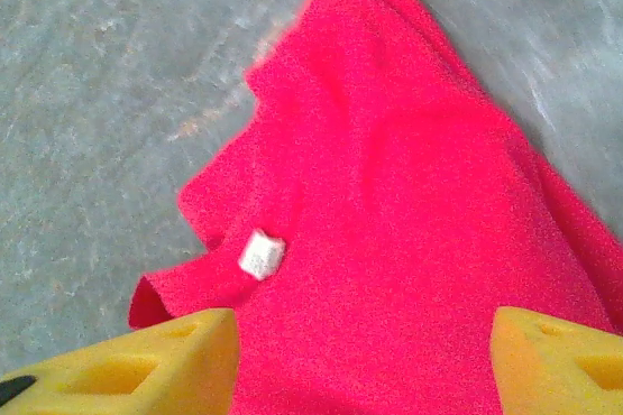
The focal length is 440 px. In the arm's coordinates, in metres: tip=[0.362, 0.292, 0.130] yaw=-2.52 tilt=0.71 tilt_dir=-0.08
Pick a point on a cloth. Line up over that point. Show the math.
Cloth: at (414, 224)
Where the gripper would land: (491, 252)
Gap right in the picture ≈ -0.032 m
Gap up in the picture ≈ 0.008 m
Picture right, in the arm's axes = (cos(yaw), sin(yaw)) = (cos(-2.52), sin(-2.52)) = (-0.813, -0.582)
Picture up, in the arm's axes = (-sin(yaw), cos(yaw)) = (0.582, -0.813)
Move = gap right × picture right + gap up × picture up = -0.032 × (-0.813, -0.582) + 0.008 × (0.582, -0.813) = (0.031, 0.012) m
Goal = tip + move = (0.362, 0.292) + (0.031, 0.012) = (0.393, 0.304) m
Distance to move = √(0.031² + 0.012²) = 0.033 m
Lined up already (within 0.02 m)? 0.033 ≥ 0.02, so no
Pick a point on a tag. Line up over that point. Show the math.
Tag: at (260, 255)
Where the gripper would land: (491, 252)
Gap right in the picture ≈ -0.118 m
Gap up in the picture ≈ -0.014 m
Picture right, in the arm's axes = (cos(yaw), sin(yaw)) = (cos(-2.52), sin(-2.52)) = (-0.813, -0.582)
Picture up, in the arm's axes = (-sin(yaw), cos(yaw)) = (0.582, -0.813)
Move = gap right × picture right + gap up × picture up = -0.118 × (-0.813, -0.582) + (-0.014) × (0.582, -0.813) = (0.088, 0.080) m
Goal = tip + move = (0.362, 0.292) + (0.088, 0.080) = (0.450, 0.372) m
Distance to move = √(0.088² + 0.080²) = 0.119 m
Lined up already (within 0.02 m)? 0.119 ≥ 0.02, so no
